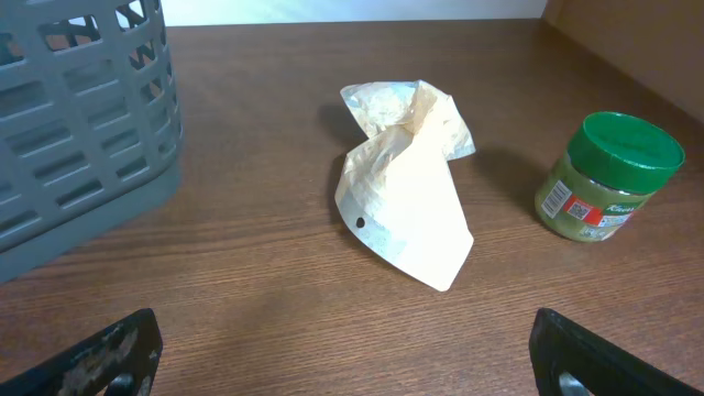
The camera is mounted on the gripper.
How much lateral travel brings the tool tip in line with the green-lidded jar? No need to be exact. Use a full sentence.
For the fingers to line up with the green-lidded jar, the hand should shift 7 inches right.

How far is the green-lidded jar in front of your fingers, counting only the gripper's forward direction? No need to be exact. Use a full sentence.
Counting only the direction the gripper points, the green-lidded jar is ahead of the jaw tips by 6 inches.

